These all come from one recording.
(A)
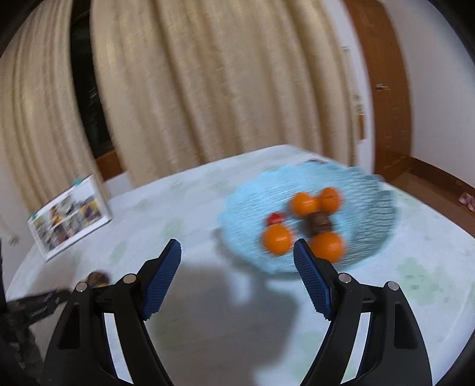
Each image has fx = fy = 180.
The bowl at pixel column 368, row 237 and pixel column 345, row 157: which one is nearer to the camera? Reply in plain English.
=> Comparing the bowl at pixel column 368, row 237 and pixel column 345, row 157, the smaller distance from the camera belongs to the bowl at pixel column 368, row 237.
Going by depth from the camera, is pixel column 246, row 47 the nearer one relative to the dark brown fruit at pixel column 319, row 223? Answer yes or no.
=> No
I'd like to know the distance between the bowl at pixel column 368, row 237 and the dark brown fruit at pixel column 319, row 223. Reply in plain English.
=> Measured in 3D, the distance from the bowl at pixel column 368, row 237 to the dark brown fruit at pixel column 319, row 223 is 6.3 centimeters.
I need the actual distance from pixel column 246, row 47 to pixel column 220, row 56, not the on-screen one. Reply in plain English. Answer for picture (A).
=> The 3D distance between pixel column 246, row 47 and pixel column 220, row 56 comes to 19.6 centimeters.
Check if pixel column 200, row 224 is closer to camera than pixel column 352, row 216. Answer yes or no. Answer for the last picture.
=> No
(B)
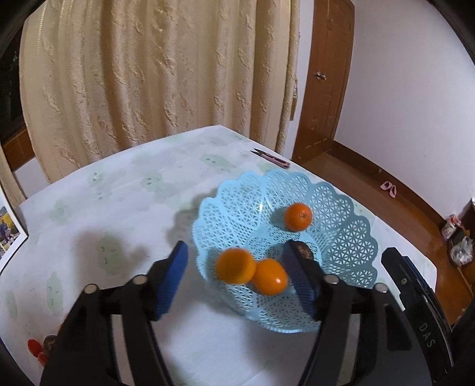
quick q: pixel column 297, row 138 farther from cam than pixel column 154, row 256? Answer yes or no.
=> Yes
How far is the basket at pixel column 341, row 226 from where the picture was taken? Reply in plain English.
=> The camera is separated from the basket at pixel column 341, row 226 by 21.9 centimeters.
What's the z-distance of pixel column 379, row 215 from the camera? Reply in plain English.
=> The estimated depth of pixel column 379, row 215 from the camera is 137.2 centimeters.
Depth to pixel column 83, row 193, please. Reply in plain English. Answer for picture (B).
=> Pixel column 83, row 193 appears at a camera distance of 27.8 centimeters.
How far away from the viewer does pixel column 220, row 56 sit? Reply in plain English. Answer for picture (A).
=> The camera sees pixel column 220, row 56 at a depth of 54.6 centimeters.
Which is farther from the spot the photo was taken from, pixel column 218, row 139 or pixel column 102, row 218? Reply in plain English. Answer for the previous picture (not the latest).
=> Of pixel column 218, row 139 and pixel column 102, row 218, the more remote from the camera is pixel column 218, row 139.
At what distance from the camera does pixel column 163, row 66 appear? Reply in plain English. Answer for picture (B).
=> The camera sees pixel column 163, row 66 at a depth of 43.8 centimeters.
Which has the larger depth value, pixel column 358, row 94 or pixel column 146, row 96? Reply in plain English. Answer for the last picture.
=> For pixel column 358, row 94 versus pixel column 146, row 96, the deeper object is pixel column 358, row 94.
